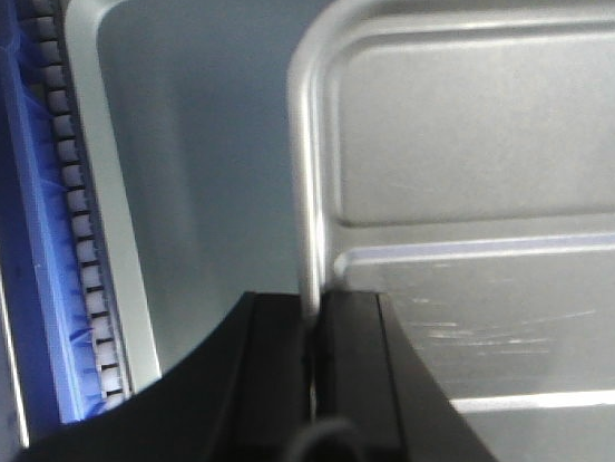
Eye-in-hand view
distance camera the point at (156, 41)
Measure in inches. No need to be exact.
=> 11 in
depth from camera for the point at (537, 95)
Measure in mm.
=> 120 mm
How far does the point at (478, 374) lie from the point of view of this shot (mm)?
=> 149 mm
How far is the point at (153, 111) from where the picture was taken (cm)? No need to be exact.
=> 27 cm
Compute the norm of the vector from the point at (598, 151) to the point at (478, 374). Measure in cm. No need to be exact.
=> 6 cm
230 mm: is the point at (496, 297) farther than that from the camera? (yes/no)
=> no
